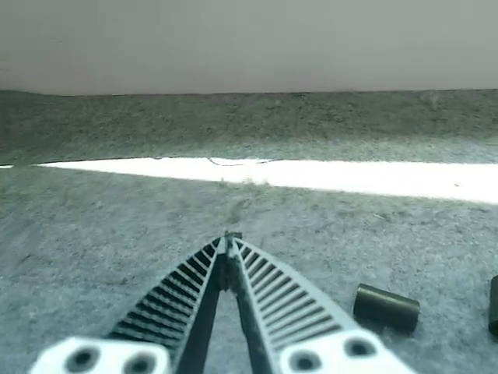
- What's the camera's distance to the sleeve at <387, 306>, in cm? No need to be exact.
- about 20 cm
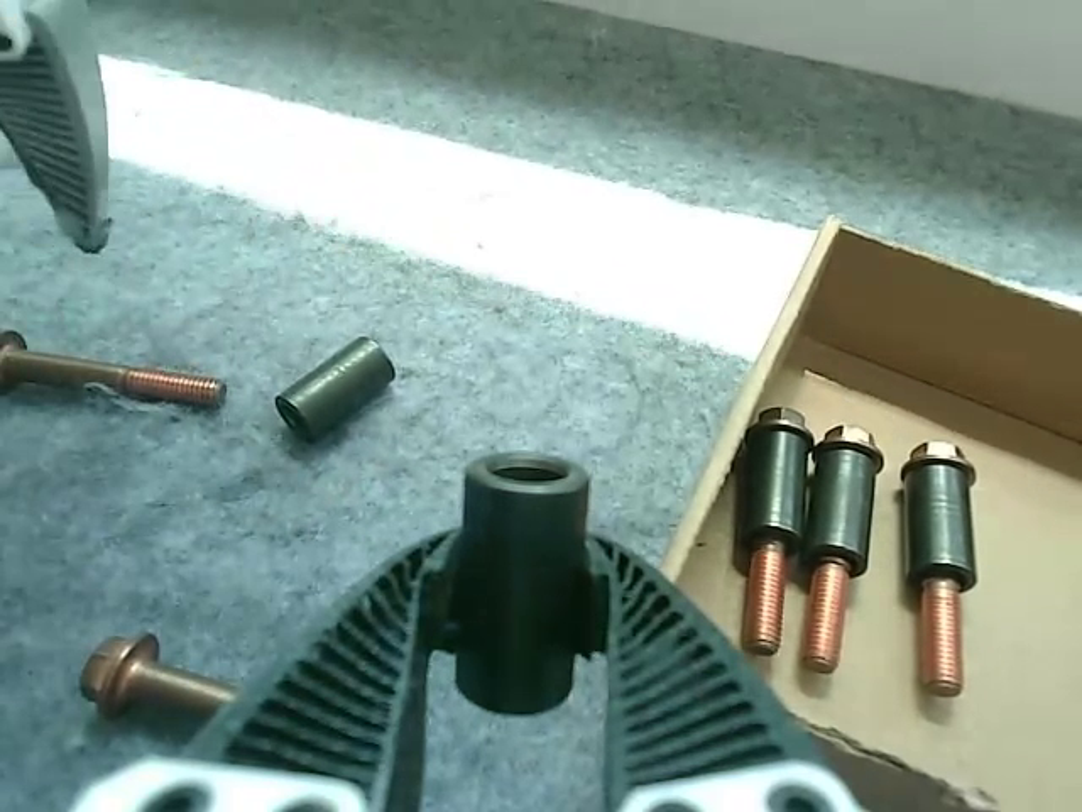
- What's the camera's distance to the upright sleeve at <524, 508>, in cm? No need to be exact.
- about 11 cm
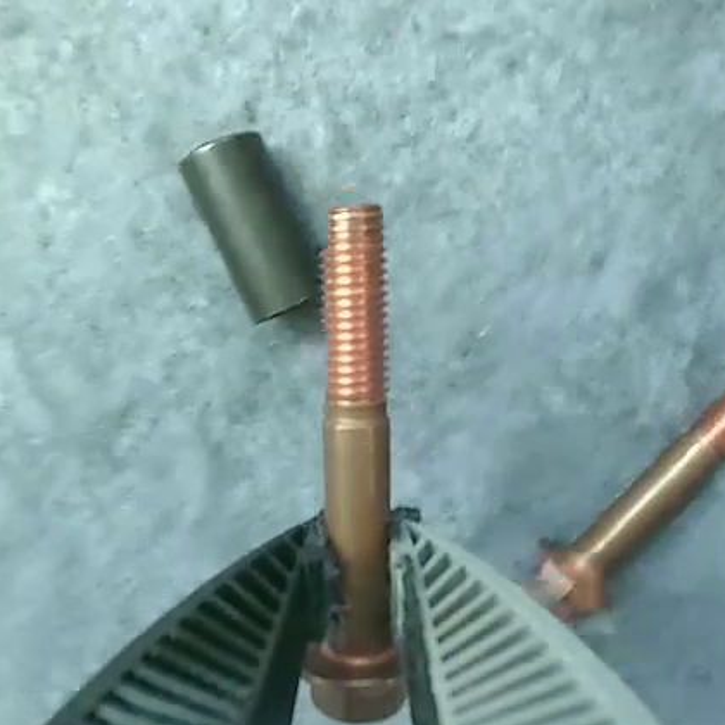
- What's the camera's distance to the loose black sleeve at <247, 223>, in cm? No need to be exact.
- about 15 cm
